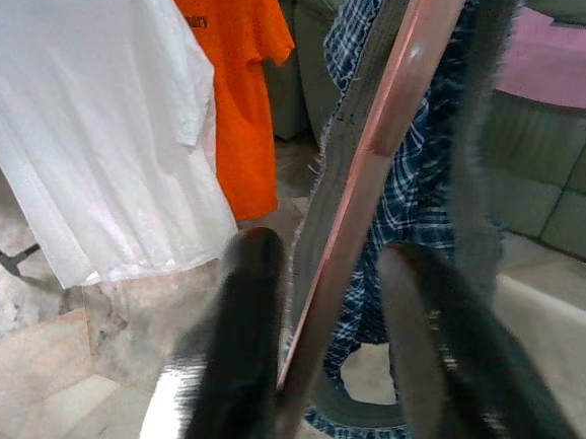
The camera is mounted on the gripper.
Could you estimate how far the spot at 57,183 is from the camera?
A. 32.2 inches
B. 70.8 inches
A
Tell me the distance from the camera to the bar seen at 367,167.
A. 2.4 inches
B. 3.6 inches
B
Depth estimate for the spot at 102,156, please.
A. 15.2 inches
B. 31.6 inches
B
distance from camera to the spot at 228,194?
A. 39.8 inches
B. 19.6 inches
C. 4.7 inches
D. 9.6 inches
A
